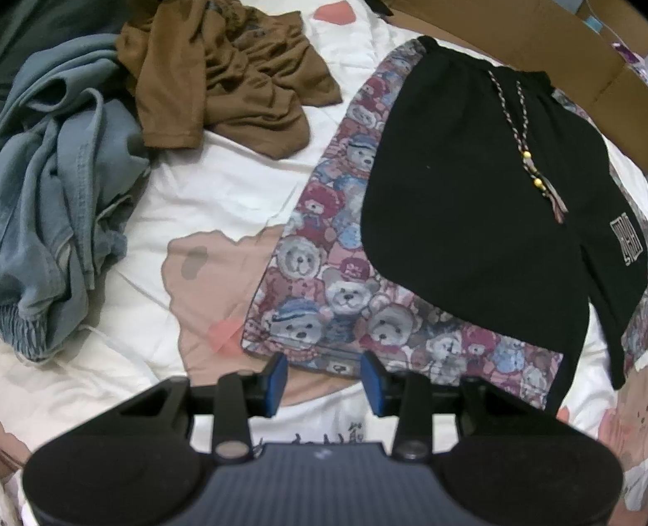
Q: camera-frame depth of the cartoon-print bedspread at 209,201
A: About 11.2 inches.
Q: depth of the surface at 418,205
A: About 11.7 inches.
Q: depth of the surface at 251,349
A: About 9.2 inches.
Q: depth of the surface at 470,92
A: About 14.7 inches.
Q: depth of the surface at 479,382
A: About 3.2 inches.
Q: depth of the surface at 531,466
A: About 1.7 inches.
